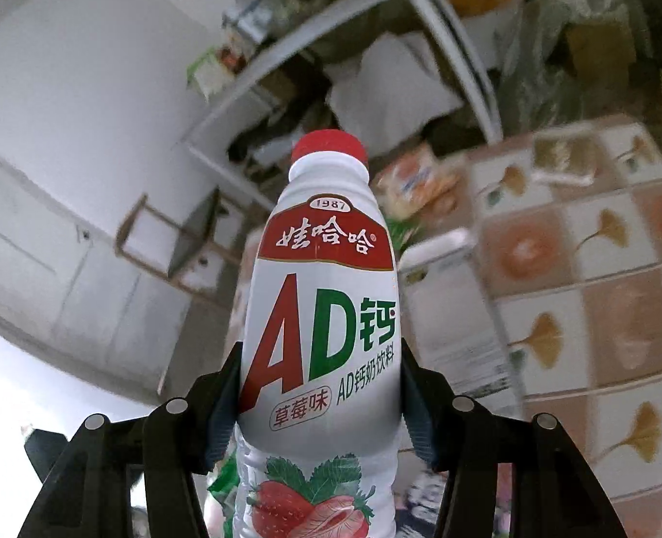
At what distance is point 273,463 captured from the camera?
74mm

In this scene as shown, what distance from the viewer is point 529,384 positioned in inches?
7.54

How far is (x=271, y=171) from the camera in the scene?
1850mm

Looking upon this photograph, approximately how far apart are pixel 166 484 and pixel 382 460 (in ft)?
0.210

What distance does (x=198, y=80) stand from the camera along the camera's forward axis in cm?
92.6

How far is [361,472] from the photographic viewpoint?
0.074 m

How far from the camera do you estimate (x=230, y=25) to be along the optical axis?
2.224 feet

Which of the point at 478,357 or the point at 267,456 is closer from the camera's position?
the point at 267,456

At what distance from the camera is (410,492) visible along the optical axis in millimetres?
160

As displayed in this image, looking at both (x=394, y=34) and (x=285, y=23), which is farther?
(x=394, y=34)

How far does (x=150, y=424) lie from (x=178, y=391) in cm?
181.1

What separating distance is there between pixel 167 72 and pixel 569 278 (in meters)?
2.292

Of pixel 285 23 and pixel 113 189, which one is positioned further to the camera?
pixel 113 189

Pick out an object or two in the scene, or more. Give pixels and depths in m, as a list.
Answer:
- strawberry milk bottle (320, 343): 0.085 m

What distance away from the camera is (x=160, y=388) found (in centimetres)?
162.9

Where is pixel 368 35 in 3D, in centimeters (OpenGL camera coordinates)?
(20.9, 124.8, -122.7)

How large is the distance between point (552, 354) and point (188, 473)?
25.8 cm

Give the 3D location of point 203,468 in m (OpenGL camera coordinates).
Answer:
(-0.031, -0.049, -0.057)
